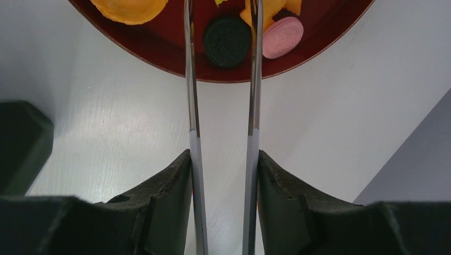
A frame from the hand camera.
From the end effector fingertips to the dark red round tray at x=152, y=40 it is 5.1 in.
